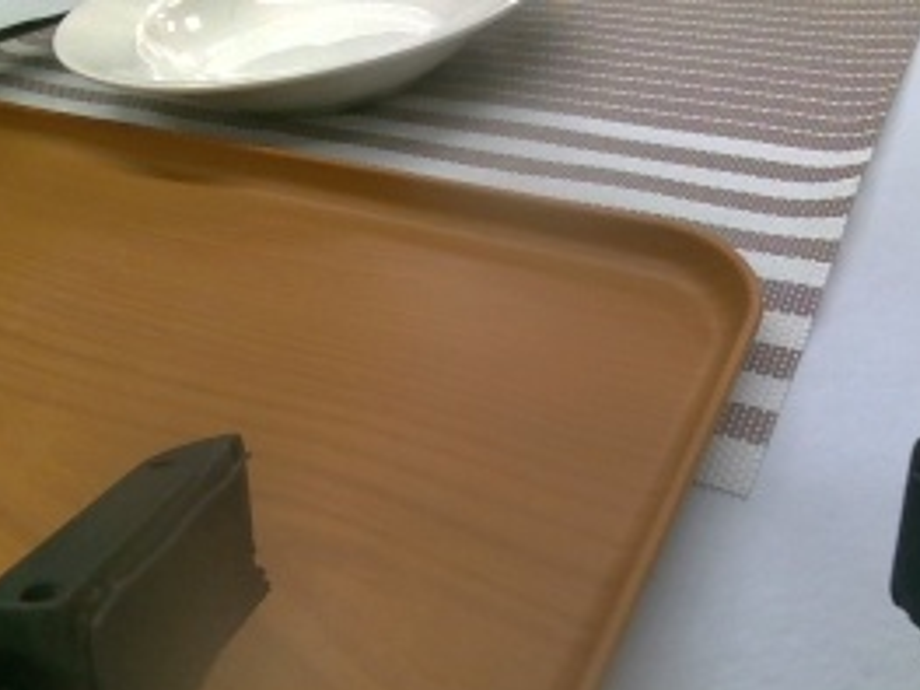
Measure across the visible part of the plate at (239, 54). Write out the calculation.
Real size ≈ 14.7 cm
Edge pixels: (61, 56), (446, 56)
Size in pixels = 446 - 61 = 385 px
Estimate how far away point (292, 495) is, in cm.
16.6
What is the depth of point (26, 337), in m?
0.212
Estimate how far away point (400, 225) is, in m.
0.234
